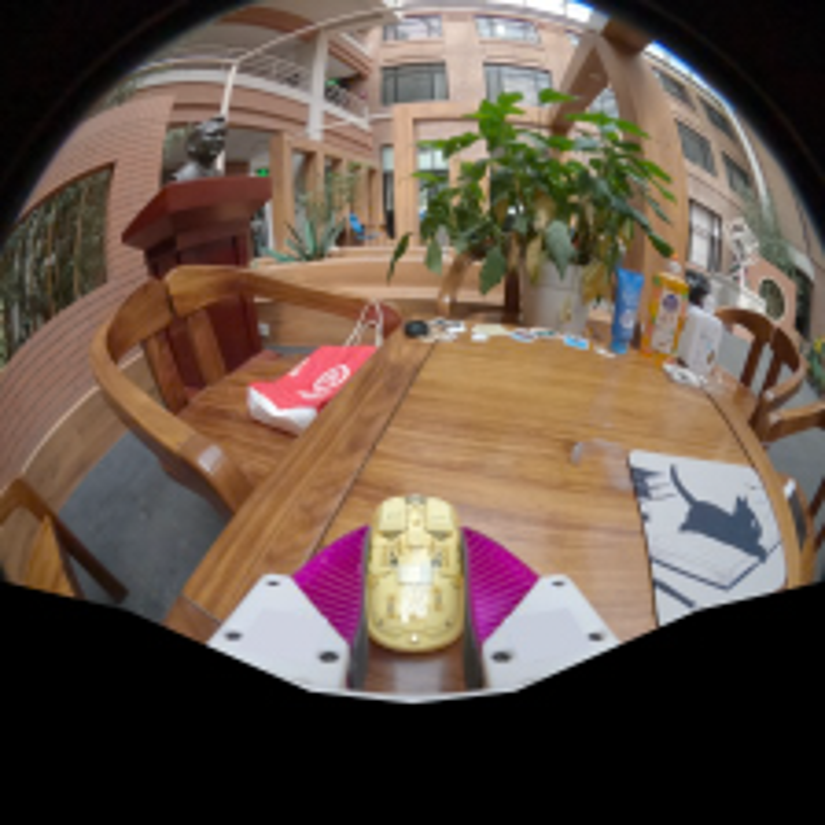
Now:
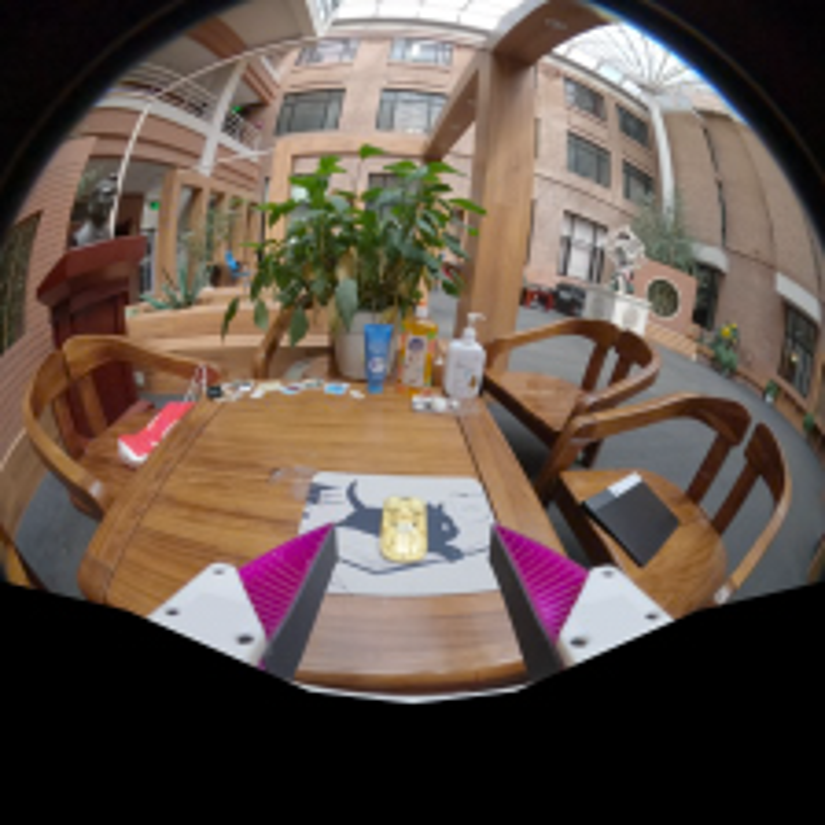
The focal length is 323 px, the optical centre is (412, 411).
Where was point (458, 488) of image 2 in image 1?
[748, 479]
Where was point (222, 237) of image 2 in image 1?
[345, 199]
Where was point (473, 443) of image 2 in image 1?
[735, 428]
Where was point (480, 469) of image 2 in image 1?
[752, 458]
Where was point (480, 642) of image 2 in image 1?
out of view
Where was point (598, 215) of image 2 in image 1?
[713, 203]
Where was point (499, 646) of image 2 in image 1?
out of view
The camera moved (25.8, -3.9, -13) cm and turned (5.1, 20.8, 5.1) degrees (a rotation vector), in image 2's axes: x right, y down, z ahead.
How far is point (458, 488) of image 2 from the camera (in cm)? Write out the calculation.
Match in image 1: (748, 479)
Lens distortion: too large to triangulate
Depth by eye ≈ 46.8 cm
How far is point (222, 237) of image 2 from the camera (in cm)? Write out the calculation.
Match in image 1: (345, 199)
Lens distortion: too large to triangulate
Depth by eye ≈ 488.8 cm
